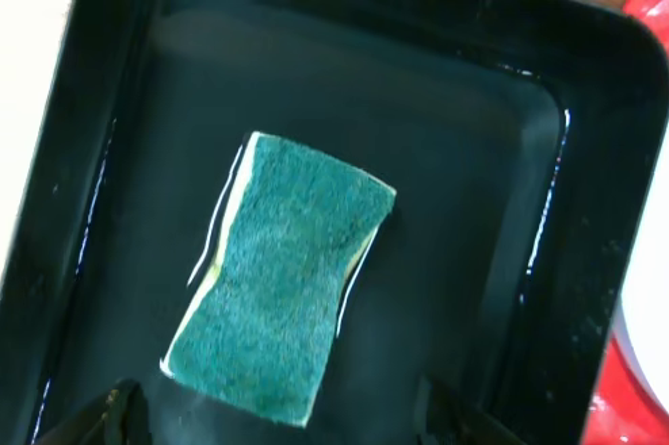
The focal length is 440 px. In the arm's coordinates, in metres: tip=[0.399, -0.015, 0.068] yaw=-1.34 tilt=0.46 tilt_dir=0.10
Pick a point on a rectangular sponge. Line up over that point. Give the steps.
Rectangular sponge: at (282, 277)
Where the gripper would land: (269, 347)
Offset right in the image ≈ 0.003 m
Offset up in the image ≈ 0.023 m
Image right, in the arm's axes = (cos(yaw), sin(yaw)) = (cos(-1.34), sin(-1.34)) = (0.229, -0.973)
Image up, in the arm's axes = (-sin(yaw), cos(yaw)) = (0.973, 0.229)
Move = offset right × image right + offset up × image up = 0.003 × (0.229, -0.973) + 0.023 × (0.973, 0.229) = (0.023, 0.002) m
New position = tip + move = (0.399, -0.015) + (0.023, 0.002) = (0.422, -0.013) m
Distance to move = √(0.023² + 0.002²) = 0.023 m
Lined up before moving (within 0.02 m)? 0.023 ≥ 0.02, so no
